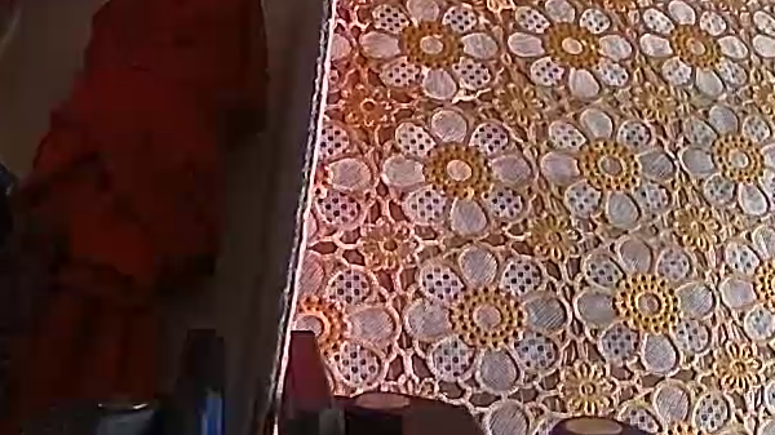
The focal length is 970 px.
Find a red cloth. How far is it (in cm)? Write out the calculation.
Pixel: (131, 163)
Endpoints: (39, 147), (220, 211)
Size in the image = √((220 − 39)² + (211 − 147)²) = 192 px
Actual size ≈ 4.4 cm
Distance from the camera = focal length × actual size ÷ size in the image = 970 × 4.4 ÷ 192 = 22.2 cm
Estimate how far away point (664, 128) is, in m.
0.286
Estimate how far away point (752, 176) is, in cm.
27.8
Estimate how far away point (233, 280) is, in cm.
21.8
